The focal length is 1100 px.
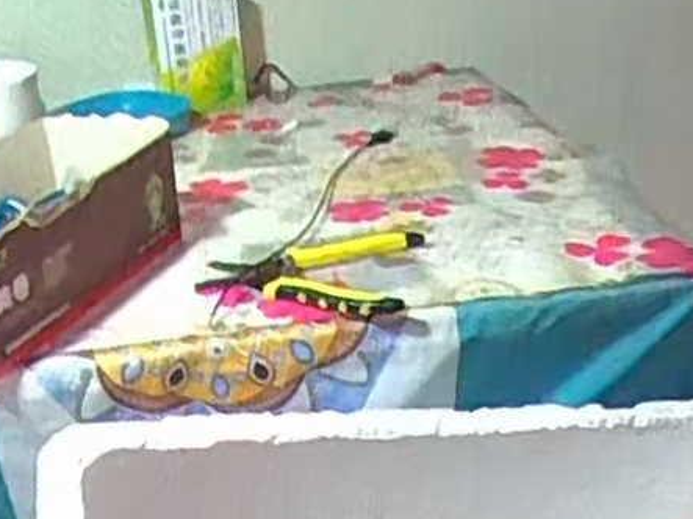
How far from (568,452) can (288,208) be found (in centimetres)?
32.9

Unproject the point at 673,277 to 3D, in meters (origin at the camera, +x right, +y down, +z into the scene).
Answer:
(0.228, 0.013, 0.773)

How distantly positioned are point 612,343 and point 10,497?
43.6cm

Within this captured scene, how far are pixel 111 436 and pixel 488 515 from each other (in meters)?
0.272

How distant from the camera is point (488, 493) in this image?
0.727 metres

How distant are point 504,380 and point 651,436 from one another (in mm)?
114

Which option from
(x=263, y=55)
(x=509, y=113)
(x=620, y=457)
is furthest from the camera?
(x=263, y=55)

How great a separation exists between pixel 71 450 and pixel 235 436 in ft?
0.307

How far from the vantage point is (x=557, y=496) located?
0.739 m

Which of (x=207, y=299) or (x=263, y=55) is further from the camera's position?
(x=263, y=55)

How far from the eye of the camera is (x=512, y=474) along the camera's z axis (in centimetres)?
71.3

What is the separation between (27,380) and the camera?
71.9 cm

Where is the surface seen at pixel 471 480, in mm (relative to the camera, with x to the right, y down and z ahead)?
(81, 144, 713)

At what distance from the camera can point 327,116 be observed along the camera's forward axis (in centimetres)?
113.6

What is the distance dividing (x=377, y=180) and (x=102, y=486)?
16.26 inches

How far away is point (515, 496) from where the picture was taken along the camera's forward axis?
0.732m

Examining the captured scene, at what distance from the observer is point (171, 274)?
2.685ft

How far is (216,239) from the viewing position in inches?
34.05

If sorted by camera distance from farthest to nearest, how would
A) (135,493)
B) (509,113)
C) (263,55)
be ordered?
(263,55) → (509,113) → (135,493)

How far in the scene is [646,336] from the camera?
31.11 inches

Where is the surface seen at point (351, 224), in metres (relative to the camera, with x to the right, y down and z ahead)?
(0.004, -0.028, 0.866)

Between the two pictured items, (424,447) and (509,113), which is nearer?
(424,447)
